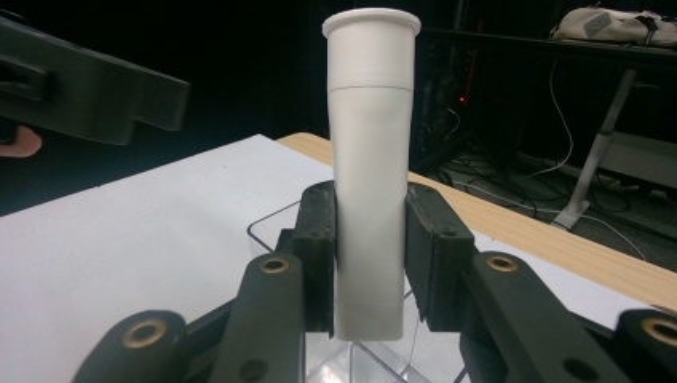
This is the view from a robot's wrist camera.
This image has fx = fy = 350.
The estimated depth of the white tube located at <371, 171> from the camera is 8.0 cm.
The estimated depth of point <586, 18> from the camera is 95.3 cm.
The estimated depth of point <406, 85> from the camera is 7.8 cm.
The estimated depth of point <644, 45> from the camera is 87.2 cm.
